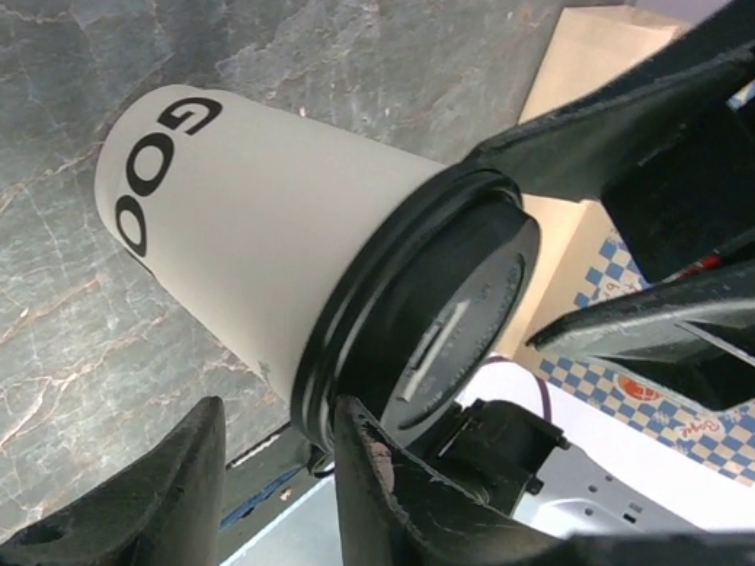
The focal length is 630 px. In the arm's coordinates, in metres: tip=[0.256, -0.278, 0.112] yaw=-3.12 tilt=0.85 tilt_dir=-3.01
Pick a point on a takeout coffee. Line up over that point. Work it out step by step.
Takeout coffee: pixel (269, 268)
Going straight down, the gripper lands at: (31, 233)
Error right in the image: about 0.019 m
Error up in the image: about 0.020 m (measured in the arm's xy plane; from this camera angle, the point appears below the landing spot)
Image right, in the arm's axes = (cos(yaw), sin(yaw)) = (cos(-3.12), sin(-3.12)) = (-1.000, -0.022)
Image up, in the arm's axes = (-sin(yaw), cos(yaw)) = (0.022, -1.000)
Move = error right * image right + error up * image up = 0.019 * (-1.000, -0.022) + 0.020 * (0.022, -1.000) = (-0.019, -0.020) m
Goal = tip + move = (0.256, -0.278) + (-0.019, -0.020) = (0.237, -0.298) m
Distance to move = sqrt((-0.019)^2 + (-0.020)^2) = 0.028 m
Lined up before the move (within 0.02 m)? 0.028 >= 0.02, so no
